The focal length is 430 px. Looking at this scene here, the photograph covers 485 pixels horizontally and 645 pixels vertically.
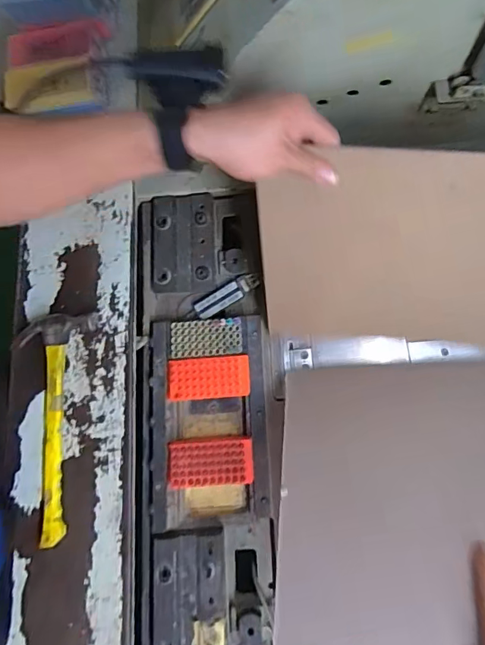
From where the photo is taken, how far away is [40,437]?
0.65 metres

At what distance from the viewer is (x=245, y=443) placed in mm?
637

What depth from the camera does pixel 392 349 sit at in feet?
2.02

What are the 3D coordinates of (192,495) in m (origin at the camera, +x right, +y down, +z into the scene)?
(-0.061, 0.231, 0.701)

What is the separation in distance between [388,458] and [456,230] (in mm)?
334

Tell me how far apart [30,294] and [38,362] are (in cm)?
9.5

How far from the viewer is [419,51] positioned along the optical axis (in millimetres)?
366

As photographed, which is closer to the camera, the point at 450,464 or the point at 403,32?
the point at 403,32

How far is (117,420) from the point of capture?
24.49 inches

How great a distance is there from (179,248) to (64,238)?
0.16 m

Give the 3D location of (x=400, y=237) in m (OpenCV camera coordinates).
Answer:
(0.171, -0.094, 0.429)

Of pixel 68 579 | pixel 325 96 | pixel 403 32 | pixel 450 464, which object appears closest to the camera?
pixel 403 32

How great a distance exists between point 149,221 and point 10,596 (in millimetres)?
506

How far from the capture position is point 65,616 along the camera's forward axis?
2.089ft

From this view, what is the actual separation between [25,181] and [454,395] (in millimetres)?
571

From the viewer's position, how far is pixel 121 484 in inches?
24.40

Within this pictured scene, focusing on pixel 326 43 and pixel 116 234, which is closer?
pixel 326 43

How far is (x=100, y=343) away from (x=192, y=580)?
0.33 meters

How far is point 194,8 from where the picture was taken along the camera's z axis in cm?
45.2

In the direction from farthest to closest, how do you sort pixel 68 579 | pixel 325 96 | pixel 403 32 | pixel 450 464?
pixel 68 579 → pixel 450 464 → pixel 325 96 → pixel 403 32

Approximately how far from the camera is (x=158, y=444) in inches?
26.31

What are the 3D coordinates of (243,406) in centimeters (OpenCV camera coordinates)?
(1.0, 11.1, 68.8)

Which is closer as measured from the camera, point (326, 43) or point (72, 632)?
point (326, 43)
